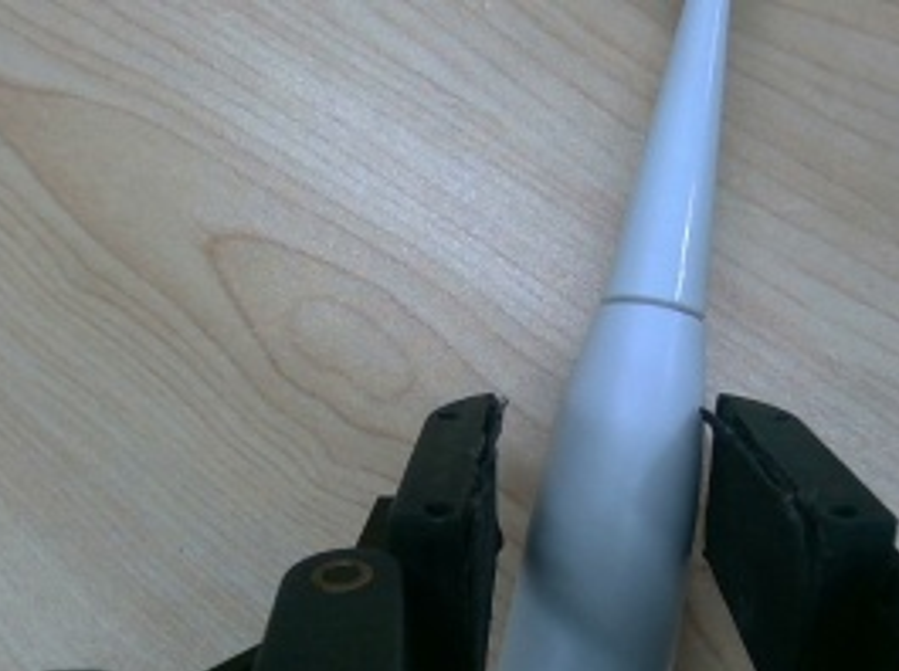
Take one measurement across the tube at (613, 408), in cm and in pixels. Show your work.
Real size ≈ 1.7 cm
Edges: (565, 400), (698, 424)
Size in the image = √((698 - 565)² + (424 - 400)²) = 135 px
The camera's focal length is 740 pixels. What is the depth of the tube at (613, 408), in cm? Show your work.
Depth = focal length · real size / size in the image = 740 · 1.7 / 135 = 9.3 cm
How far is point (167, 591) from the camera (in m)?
0.12
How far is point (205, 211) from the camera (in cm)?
13.1
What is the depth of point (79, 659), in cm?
12.5
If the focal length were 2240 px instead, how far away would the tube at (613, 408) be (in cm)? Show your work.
Depth = focal length · real size / size in the image = 2240 · 1.7 / 135 = 28.2 cm
